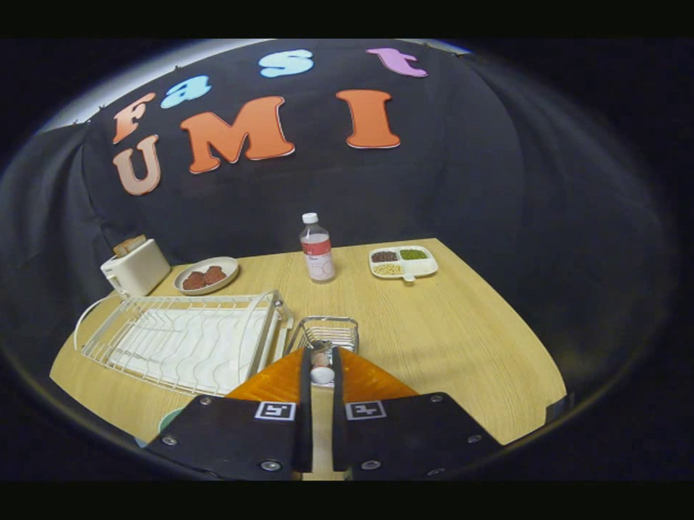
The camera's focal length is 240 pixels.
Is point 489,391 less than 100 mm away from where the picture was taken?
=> no
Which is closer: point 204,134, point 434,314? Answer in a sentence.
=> It's point 434,314.
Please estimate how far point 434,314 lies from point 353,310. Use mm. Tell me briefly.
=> 149 mm or so.
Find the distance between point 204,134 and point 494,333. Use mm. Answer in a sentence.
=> It's about 999 mm.
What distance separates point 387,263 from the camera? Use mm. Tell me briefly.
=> Depth: 541 mm.
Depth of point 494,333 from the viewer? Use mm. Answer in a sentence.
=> It's roughly 333 mm from the lens.
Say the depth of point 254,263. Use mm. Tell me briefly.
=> Around 619 mm.
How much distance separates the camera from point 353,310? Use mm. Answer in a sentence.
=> It's roughly 430 mm from the lens.
